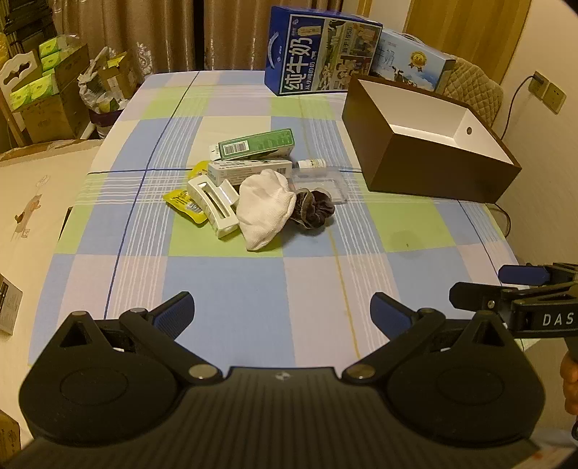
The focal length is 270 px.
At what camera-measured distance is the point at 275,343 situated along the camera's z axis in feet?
0.900

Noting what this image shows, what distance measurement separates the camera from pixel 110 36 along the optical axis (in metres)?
1.090

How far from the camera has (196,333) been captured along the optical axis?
10.62 inches

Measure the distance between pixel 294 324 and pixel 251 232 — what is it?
0.124m

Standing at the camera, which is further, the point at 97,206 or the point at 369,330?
the point at 97,206

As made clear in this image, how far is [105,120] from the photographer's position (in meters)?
0.963

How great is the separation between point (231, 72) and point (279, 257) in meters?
0.630

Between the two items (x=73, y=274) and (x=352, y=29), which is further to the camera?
(x=352, y=29)

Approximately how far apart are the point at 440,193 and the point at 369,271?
0.817 feet

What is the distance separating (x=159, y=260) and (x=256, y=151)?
0.697 feet

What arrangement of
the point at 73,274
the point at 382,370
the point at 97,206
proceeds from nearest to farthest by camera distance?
1. the point at 382,370
2. the point at 73,274
3. the point at 97,206

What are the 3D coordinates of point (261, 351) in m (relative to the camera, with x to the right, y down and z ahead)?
(-0.023, 0.130, 0.267)

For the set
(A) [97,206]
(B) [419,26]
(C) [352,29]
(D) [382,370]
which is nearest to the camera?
(D) [382,370]

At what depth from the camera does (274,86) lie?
2.011 ft

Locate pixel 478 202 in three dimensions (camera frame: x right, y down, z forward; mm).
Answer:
(426, -59, 472)

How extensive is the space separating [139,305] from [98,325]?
234 millimetres

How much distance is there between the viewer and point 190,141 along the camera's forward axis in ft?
1.562

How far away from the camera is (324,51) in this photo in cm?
55.3

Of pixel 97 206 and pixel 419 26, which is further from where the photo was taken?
pixel 419 26

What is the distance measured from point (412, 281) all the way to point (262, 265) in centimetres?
20.7

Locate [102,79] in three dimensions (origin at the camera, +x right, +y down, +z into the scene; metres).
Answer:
(-0.798, -0.667, 0.855)

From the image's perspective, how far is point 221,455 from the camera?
0.035 meters

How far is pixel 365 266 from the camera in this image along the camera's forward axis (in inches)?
13.75
